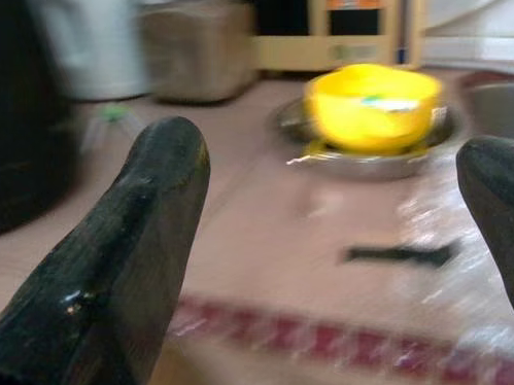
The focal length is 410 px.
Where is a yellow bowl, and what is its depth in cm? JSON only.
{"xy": [368, 108], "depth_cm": 29.9}
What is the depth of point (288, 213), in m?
0.284
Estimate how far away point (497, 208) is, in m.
0.087
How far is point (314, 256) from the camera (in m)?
0.244
